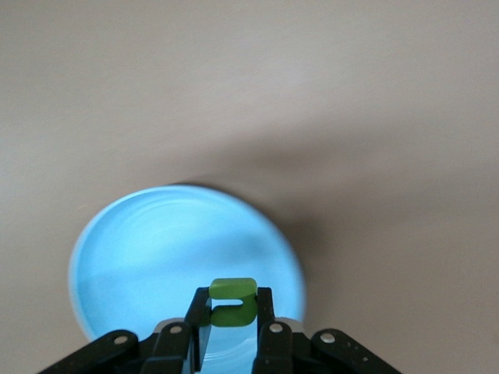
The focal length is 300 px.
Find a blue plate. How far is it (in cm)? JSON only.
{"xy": [161, 241], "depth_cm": 26.3}
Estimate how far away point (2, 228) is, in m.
0.274
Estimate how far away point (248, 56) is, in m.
0.228
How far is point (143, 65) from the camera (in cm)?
23.4
